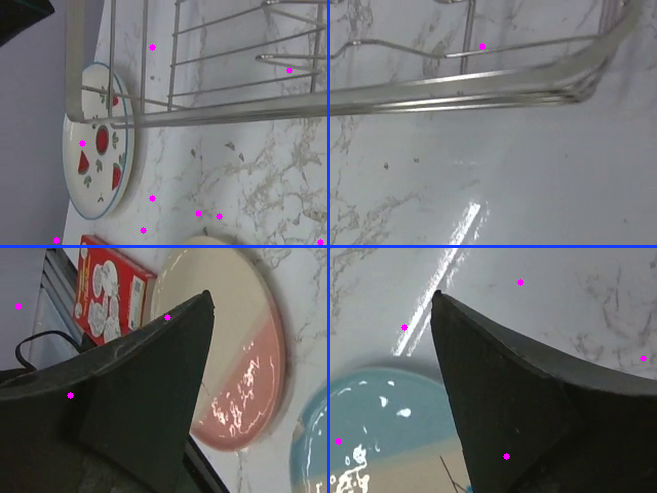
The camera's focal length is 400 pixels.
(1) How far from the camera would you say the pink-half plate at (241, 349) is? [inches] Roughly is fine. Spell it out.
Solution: fifteen inches
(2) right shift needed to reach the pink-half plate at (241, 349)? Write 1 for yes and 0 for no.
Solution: 0
